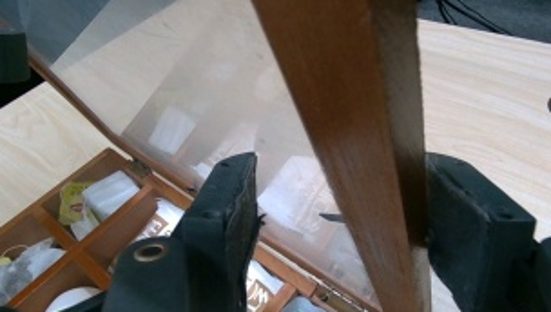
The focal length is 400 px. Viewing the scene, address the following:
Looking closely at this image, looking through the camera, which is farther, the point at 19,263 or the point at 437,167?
the point at 19,263

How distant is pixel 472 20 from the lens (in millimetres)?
1469

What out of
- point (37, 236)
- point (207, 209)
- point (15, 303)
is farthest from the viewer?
point (37, 236)

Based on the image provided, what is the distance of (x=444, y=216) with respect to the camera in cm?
8.3

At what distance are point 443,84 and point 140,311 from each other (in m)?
0.36

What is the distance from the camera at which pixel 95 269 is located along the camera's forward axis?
9.20 inches

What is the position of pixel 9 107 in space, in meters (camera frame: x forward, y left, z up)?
(0.490, 0.314, 0.057)

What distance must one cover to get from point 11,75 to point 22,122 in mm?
319

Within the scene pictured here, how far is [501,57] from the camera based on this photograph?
364 mm

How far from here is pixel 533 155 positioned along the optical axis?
28.1 cm

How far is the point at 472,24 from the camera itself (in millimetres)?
1450

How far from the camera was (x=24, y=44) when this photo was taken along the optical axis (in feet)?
0.61

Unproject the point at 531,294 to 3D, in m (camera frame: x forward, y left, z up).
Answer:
(0.064, -0.044, -0.024)

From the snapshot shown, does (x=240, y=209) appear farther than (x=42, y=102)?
No

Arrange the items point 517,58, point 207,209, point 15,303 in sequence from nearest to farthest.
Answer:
point 207,209
point 15,303
point 517,58

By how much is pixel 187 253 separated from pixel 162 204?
0.21 meters

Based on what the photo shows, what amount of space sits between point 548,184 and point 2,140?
20.40 inches

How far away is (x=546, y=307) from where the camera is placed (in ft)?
0.20

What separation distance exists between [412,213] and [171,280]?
4.6 cm

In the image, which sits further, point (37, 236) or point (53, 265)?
point (37, 236)

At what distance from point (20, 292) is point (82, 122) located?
0.787 feet

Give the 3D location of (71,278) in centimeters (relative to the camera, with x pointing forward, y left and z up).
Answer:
(24.5, 12.2, -7.4)

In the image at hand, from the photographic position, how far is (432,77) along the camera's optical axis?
14.36 inches
